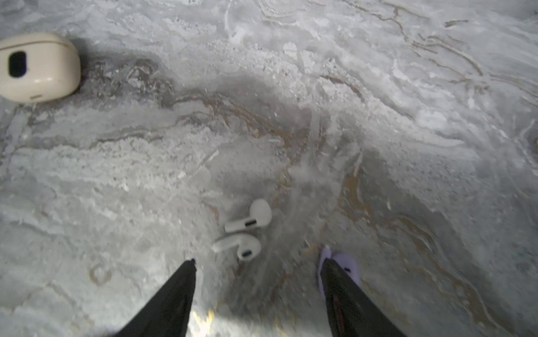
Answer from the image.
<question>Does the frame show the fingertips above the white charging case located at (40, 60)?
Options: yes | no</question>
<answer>no</answer>
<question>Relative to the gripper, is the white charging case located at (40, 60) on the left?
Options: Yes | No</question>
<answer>Yes</answer>
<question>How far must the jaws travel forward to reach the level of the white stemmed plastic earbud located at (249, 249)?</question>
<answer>2.7cm</answer>
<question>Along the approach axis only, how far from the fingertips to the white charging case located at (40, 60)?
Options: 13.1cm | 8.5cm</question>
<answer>8.5cm</answer>
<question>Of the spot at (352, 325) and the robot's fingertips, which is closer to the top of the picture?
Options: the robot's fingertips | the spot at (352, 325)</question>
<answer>the robot's fingertips</answer>
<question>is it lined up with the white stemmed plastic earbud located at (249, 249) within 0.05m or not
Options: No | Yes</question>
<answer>Yes</answer>
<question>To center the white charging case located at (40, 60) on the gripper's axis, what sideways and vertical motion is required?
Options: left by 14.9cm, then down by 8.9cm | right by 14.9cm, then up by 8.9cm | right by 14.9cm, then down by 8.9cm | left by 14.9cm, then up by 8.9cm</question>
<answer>left by 14.9cm, then up by 8.9cm</answer>
